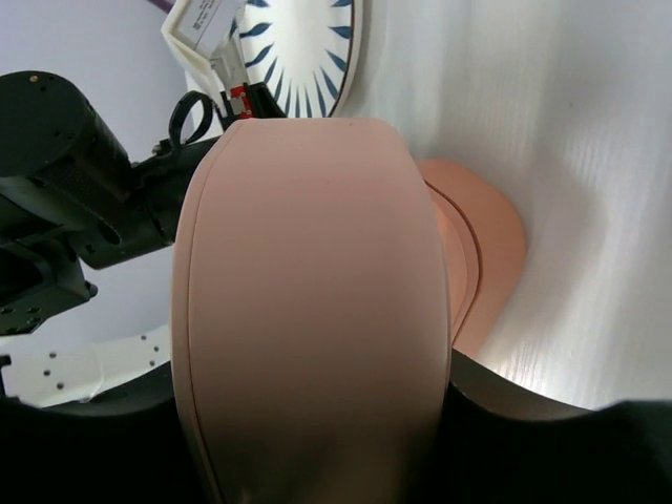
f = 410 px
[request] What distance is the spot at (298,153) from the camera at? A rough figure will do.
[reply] The depth of the spot at (298,153) is 9 centimetres.
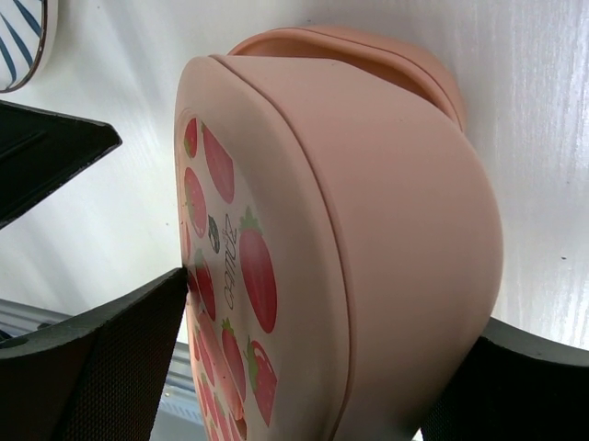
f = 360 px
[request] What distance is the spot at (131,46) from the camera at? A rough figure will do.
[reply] The depth of the spot at (131,46) is 21 centimetres.
